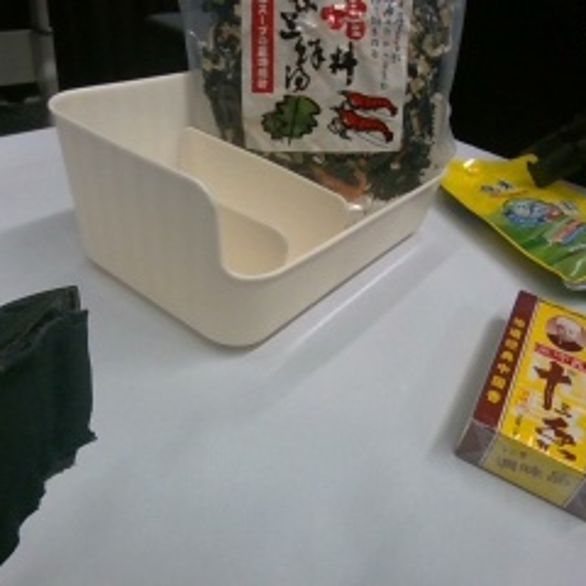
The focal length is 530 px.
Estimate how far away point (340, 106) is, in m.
0.320
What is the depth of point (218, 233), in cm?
21.6
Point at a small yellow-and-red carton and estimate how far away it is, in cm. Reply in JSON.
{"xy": [535, 440], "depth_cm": 21.5}
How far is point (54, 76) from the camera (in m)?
1.649
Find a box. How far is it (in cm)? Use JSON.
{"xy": [216, 230], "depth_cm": 21.6}
